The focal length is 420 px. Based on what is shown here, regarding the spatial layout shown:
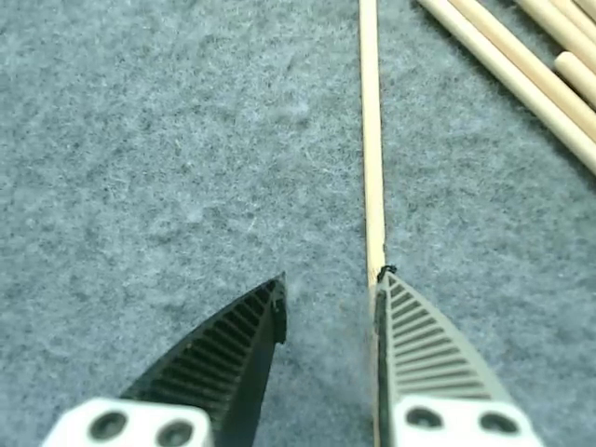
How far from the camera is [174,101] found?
0.489 ft

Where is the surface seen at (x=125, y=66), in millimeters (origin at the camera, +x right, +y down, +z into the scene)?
(-63, -57, 153)

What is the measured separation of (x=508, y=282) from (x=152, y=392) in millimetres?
104

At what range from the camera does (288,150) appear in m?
0.14

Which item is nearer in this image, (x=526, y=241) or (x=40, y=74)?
(x=526, y=241)

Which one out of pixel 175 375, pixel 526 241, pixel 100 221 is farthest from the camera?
pixel 100 221

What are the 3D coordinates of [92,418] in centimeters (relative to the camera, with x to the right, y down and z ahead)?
(-3.6, 3.4, 7.4)

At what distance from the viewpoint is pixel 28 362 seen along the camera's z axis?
0.487 feet

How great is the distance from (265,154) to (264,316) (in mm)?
58

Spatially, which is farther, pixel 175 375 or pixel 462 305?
pixel 462 305

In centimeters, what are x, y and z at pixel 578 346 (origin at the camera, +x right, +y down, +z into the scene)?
(8.2, 3.6, 12.4)

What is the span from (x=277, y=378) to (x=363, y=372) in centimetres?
2.8

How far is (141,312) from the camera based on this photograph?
14.4 centimetres

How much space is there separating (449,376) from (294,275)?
0.203ft

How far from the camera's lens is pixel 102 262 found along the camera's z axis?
0.15 m

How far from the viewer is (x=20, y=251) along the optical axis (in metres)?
0.15

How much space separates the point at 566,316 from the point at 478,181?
0.155 feet

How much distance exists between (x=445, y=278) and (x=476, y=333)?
0.061 ft

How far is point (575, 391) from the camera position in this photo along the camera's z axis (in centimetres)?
12.2

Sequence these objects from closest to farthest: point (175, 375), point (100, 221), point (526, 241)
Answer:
1. point (175, 375)
2. point (526, 241)
3. point (100, 221)

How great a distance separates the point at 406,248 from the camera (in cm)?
13.3

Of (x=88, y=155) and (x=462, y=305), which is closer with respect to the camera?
(x=462, y=305)

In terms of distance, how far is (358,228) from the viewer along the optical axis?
136 millimetres
